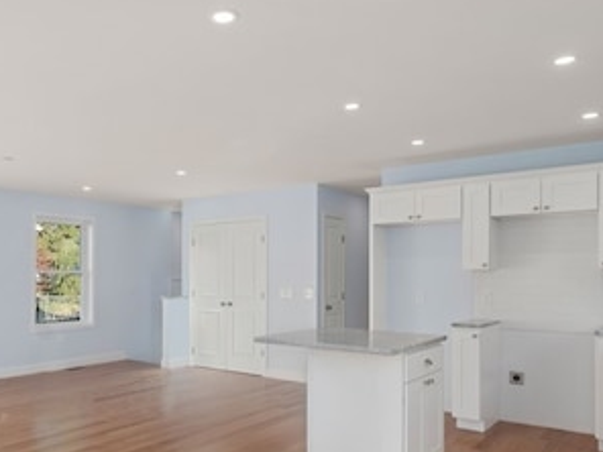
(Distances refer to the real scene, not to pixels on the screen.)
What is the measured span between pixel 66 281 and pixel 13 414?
3168mm

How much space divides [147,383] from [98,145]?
3305mm

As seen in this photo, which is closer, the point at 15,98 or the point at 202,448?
the point at 15,98

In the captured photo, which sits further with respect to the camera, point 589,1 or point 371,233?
point 371,233

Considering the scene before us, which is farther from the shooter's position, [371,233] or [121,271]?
[121,271]

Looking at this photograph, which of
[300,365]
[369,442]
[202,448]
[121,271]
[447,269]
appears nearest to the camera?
[369,442]

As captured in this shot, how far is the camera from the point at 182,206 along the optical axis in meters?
8.69

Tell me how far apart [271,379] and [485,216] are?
3.36 meters

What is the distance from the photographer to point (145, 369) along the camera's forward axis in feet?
25.4

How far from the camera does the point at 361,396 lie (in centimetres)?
357

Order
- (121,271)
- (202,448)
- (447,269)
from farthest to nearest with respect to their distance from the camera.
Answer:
(121,271), (447,269), (202,448)

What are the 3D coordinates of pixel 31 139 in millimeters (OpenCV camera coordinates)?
(-2281, -727, 4507)

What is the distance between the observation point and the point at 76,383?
659 centimetres

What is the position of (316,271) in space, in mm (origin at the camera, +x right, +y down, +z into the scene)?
(145, 595, 7129)

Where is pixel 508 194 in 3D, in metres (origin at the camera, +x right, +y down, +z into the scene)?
(1.73, -0.24, 5.23)

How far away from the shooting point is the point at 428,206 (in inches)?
219

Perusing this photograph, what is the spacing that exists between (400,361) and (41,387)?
4.83 metres

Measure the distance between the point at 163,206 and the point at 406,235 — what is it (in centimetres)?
458

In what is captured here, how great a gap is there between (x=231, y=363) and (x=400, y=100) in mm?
5023

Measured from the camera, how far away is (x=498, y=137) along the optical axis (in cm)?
503

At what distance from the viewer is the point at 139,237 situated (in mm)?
8963

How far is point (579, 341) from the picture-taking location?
5072 millimetres

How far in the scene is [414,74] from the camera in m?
3.45
